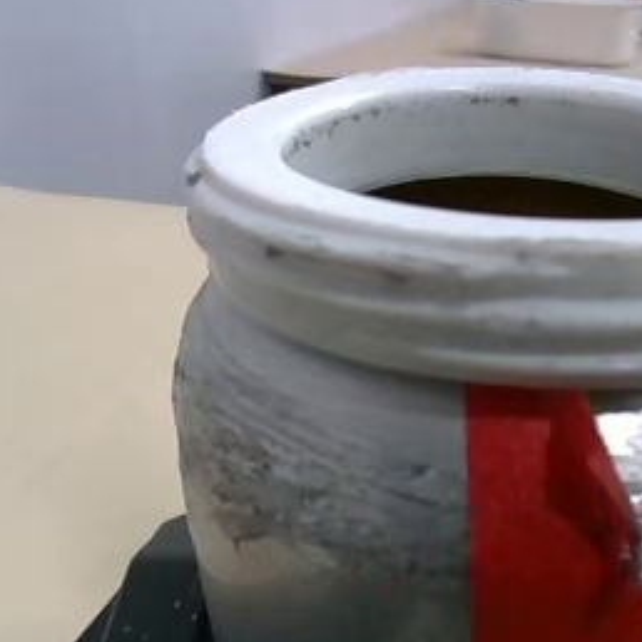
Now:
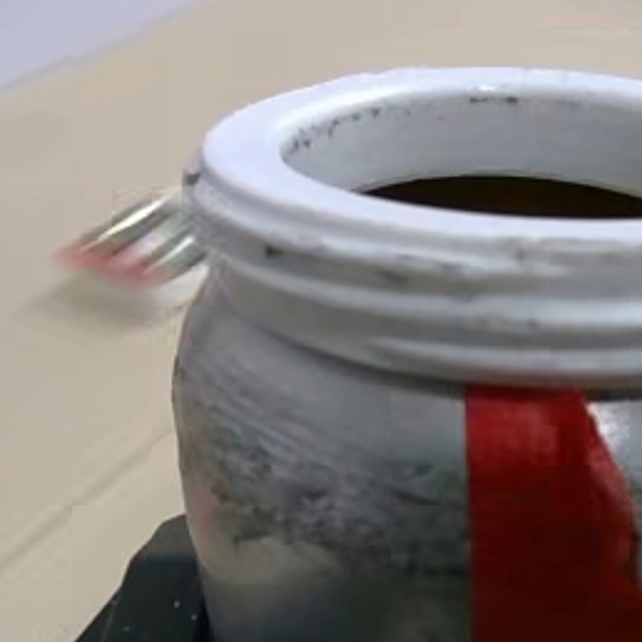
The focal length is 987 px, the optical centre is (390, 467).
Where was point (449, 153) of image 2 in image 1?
moved
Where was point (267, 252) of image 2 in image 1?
on the gripper
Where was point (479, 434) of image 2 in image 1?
moved
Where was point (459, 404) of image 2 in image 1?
moved
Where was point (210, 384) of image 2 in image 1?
on the gripper
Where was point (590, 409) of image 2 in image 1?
moved
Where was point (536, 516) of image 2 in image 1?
moved
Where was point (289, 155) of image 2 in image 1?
on the gripper
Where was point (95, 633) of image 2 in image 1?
on the gripper
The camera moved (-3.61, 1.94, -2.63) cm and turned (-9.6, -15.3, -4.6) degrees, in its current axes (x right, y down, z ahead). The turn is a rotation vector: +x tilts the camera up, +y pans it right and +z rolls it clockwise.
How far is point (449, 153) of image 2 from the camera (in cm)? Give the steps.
Match in image 1: it moved, so can't triangulate
Depth by eye ~ 7.2 cm
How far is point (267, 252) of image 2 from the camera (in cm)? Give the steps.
Match in image 1: it moves with the camera, so can't triangulate
Depth by eye ~ 5.5 cm
